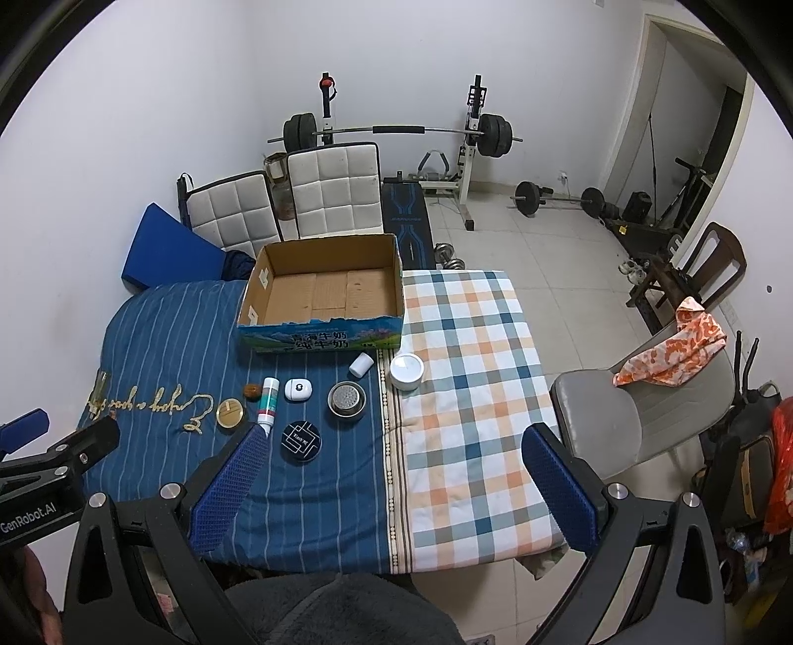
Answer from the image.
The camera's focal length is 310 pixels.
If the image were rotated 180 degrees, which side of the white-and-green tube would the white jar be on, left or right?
Left.

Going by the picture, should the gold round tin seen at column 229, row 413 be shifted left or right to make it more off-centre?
Left.

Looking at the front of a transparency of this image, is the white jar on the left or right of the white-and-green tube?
Right.

